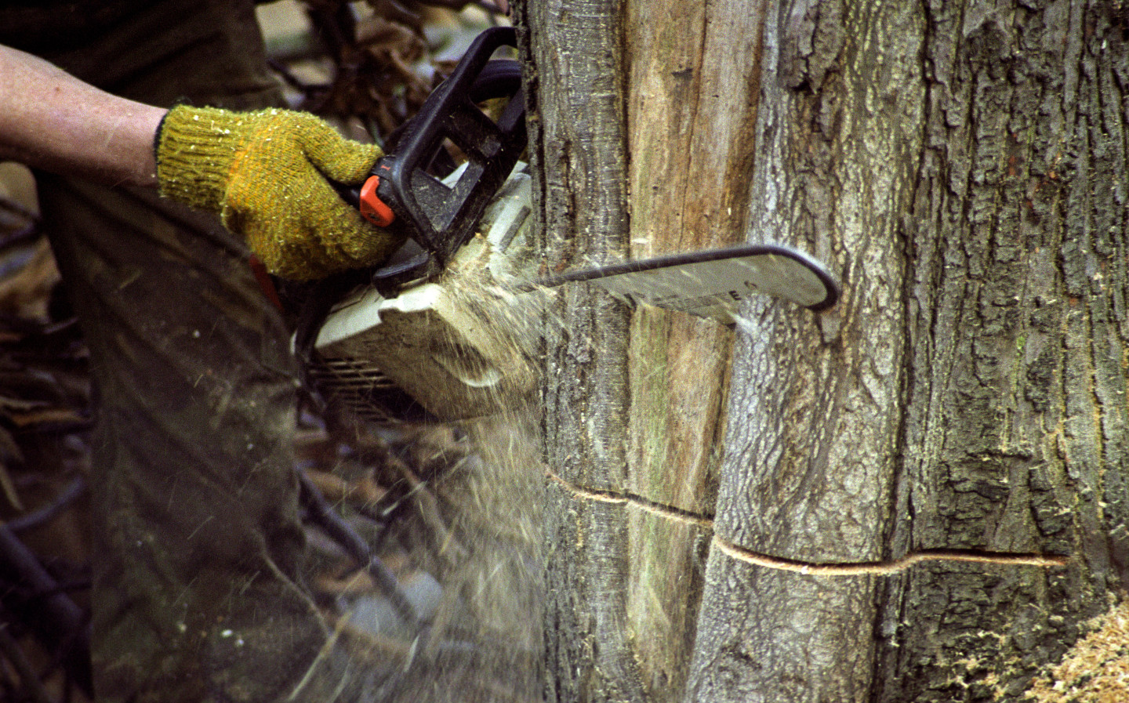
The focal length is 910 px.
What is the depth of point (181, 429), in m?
1.088
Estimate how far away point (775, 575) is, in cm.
62.5
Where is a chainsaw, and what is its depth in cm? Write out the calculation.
Location: (489, 266)
Endpoints: (308, 298), (810, 257)
Size in the image = sqrt((810 - 308)^2 + (298 - 257)^2) = 504 px
Physical size ≈ 42.5 cm
Depth = focal length * physical size / size in the image = 910 * 42.5 / 504 = 76.7 cm
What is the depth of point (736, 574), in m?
0.638
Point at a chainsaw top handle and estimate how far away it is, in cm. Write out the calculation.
Location: (421, 146)
Endpoints: (382, 277), (513, 32)
Size in the image = sqrt((513 - 382)^2 + (277 - 32)^2) = 278 px
Physical size ≈ 23.3 cm
Depth = focal length * physical size / size in the image = 910 * 23.3 / 278 = 76.3 cm
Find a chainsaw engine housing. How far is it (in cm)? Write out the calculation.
Location: (441, 330)
Endpoints: (346, 404), (531, 257)
Size in the image = sqrt((531 - 346)^2 + (404 - 257)^2) = 236 px
Physical size ≈ 20.5 cm
Depth = focal length * physical size / size in the image = 910 * 20.5 / 236 = 79.0 cm
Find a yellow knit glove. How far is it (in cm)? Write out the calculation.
Location: (274, 185)
Endpoints: (161, 125), (392, 251)
Size in the image = sqrt((392 - 161)^2 + (251 - 125)^2) = 263 px
Physical size ≈ 22.1 cm
Depth = focal length * physical size / size in the image = 910 * 22.1 / 263 = 76.5 cm
